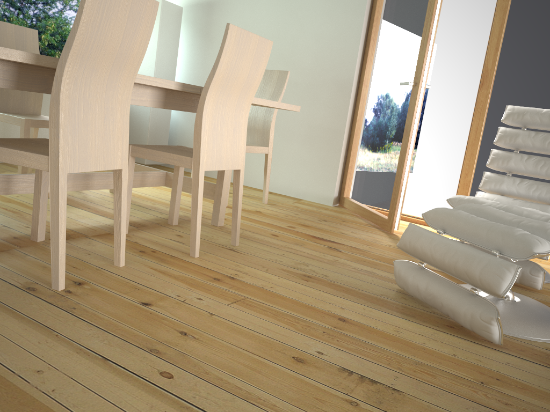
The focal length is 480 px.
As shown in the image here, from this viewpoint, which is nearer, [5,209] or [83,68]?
[83,68]

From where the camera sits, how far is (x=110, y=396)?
3.51ft

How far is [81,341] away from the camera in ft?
4.20

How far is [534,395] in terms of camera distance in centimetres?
135

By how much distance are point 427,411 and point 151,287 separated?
100 cm

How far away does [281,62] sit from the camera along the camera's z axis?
13.7 ft

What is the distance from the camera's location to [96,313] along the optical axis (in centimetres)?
145

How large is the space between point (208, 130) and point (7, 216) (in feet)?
3.63

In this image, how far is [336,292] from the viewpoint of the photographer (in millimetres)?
1949

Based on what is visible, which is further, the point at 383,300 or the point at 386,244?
the point at 386,244

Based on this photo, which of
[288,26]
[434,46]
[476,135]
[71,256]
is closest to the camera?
[71,256]

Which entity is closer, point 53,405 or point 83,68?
point 53,405

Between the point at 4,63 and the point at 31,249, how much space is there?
0.74 metres

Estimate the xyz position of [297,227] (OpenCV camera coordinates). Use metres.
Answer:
(0.14, 0.23, 3.03)

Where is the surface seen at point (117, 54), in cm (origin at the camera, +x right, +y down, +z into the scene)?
(-54, -47, 165)

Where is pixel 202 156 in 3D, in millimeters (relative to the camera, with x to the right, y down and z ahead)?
(-318, -154, 2077)

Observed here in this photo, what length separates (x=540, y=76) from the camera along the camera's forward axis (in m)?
3.31

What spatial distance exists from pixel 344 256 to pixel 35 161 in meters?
1.56

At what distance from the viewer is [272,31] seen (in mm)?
4192

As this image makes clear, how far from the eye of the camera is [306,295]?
73.3 inches

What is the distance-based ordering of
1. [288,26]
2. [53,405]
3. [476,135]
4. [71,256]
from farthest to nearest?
[288,26] > [476,135] > [71,256] > [53,405]

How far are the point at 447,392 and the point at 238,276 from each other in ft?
3.06

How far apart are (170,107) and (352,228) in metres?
1.57
